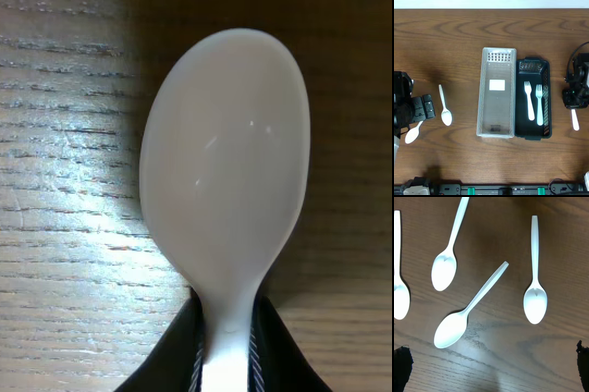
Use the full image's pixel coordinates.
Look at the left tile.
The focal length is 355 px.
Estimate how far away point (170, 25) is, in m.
0.062
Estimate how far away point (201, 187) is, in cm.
7.1
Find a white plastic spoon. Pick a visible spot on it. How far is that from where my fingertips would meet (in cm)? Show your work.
Where the fingertips would meet: pixel (223, 324), depth ≈ 9.5 cm
White plastic spoon: pixel (222, 164), depth ≈ 6.9 cm
Ahead = object depth - fingertip depth = 6.9 - 9.5 = -2.6 cm
Right of the fingertips ≈ 0.0 cm
Down from the fingertips ≈ -4.1 cm
Total distance = √(ahead² + right² + down²) = √((-2.6)² + 0.0² + (-4.1)²) = 4.9 cm
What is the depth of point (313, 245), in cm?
8.7
